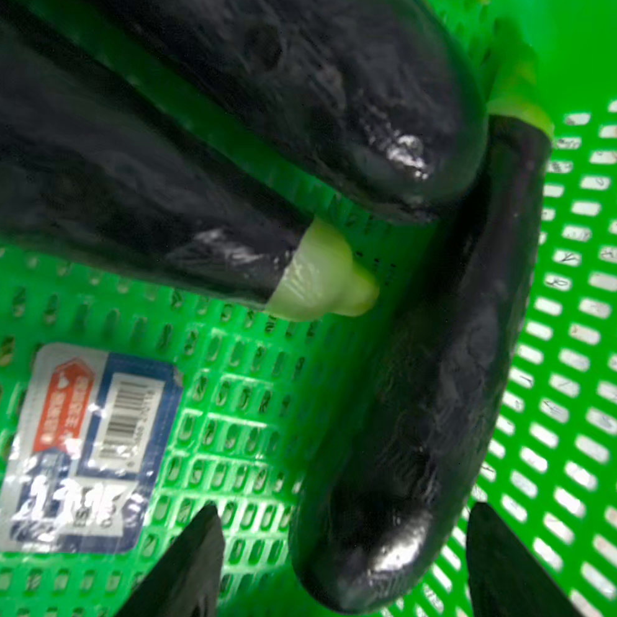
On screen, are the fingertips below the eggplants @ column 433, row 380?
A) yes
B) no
A

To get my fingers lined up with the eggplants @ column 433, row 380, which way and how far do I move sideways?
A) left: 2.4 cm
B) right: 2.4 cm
B

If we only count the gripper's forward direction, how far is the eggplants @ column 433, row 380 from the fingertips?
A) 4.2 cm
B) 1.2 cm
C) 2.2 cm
C

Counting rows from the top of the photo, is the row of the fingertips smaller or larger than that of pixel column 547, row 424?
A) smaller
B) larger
B

